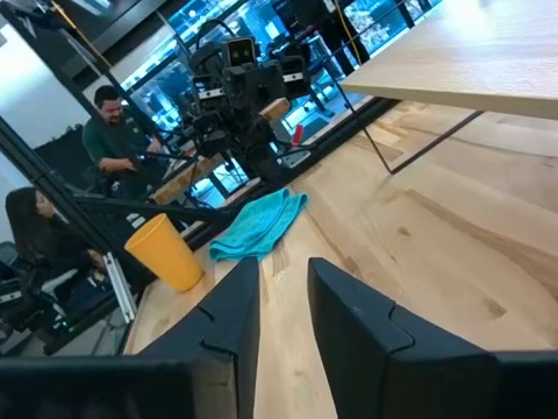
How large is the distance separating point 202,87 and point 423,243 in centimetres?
38.4

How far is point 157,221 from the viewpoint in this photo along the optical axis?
0.637 metres

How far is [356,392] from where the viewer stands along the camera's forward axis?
7.5 centimetres

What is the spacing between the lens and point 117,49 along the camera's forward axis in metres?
3.693

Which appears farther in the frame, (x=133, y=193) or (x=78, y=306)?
(x=133, y=193)

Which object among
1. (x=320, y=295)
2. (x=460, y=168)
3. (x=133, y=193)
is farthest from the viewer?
(x=133, y=193)

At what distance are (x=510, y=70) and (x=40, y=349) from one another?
98.4 centimetres

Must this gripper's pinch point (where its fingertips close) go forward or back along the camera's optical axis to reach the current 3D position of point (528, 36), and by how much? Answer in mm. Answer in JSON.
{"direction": "forward", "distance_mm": 133}

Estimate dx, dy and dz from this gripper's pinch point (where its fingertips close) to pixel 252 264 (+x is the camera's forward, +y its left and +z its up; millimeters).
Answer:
(-11, 11, 4)

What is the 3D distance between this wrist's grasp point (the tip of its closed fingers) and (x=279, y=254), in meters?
0.442

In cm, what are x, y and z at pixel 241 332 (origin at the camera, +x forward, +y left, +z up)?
(6.4, 0.7, -2.1)

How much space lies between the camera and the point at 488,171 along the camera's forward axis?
1.350 feet

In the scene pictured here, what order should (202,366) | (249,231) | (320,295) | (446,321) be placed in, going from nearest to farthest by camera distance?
(202,366) → (320,295) → (446,321) → (249,231)

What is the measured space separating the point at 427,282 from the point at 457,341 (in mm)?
291

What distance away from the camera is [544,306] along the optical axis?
0.853 feet

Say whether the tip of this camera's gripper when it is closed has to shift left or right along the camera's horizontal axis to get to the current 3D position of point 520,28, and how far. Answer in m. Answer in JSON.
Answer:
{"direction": "right", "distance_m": 0.157}

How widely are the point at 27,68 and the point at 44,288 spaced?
3.440m

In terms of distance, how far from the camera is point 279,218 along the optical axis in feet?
2.070

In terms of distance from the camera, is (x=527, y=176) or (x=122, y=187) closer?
(x=527, y=176)

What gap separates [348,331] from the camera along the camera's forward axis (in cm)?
7.9

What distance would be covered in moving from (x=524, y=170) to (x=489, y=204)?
1.99 inches

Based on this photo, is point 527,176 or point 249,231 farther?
point 249,231

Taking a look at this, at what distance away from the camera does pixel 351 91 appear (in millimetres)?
444

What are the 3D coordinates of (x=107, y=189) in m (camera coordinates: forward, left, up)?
(1.930, 0.901, 0.107)

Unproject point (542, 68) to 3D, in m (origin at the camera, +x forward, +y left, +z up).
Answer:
(0.201, -0.135, 0.073)

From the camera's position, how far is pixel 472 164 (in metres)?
0.438

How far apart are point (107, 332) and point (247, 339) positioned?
759 millimetres
